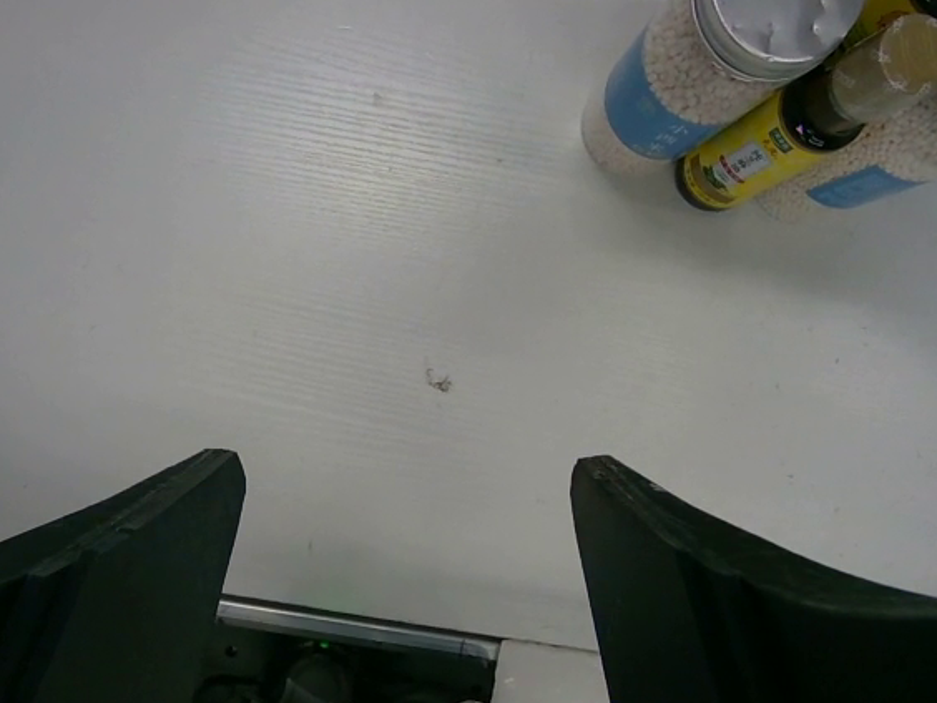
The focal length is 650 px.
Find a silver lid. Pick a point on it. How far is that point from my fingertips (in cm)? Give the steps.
Where the fingertips would meet: pixel (404, 465), depth ≈ 14.9 cm
Silver lid: pixel (770, 30), depth ≈ 21.6 cm
Ahead = object depth - fingertip depth = 21.6 - 14.9 = 6.7 cm
Right of the fingertips ≈ 12.0 cm
Down from the fingertips ≈ -13.8 cm
Distance = √(ahead² + right² + down²) = √(6.7² + 12.0² + (-13.8)²) = 19.5 cm
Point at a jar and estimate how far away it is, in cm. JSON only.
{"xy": [725, 44], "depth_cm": 21.8}
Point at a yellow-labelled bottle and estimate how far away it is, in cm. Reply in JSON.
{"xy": [897, 65], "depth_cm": 21.6}
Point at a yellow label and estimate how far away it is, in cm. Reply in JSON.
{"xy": [751, 157], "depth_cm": 29.0}
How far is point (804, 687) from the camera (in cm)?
6.3
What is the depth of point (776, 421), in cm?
37.3
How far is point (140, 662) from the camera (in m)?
0.10
